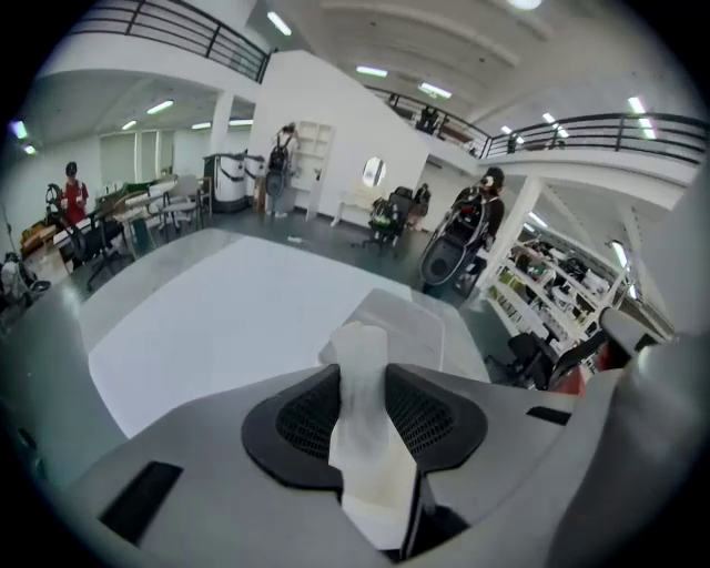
Q1. Pixel (369,152): more than 6 metres from the lens or not? Return a boolean.
A1. False

Q2. Need depth of pixel (382,321) from the camera.
A2. It's roughly 0.33 metres from the lens.

Q3. Is pixel (366,195) nearer the camera than pixel (265,288), or is it the reverse?
A3. Should be pixel (265,288).

Q4. Need depth of pixel (226,184) from the camera.
A4. Close to 2.20 metres.

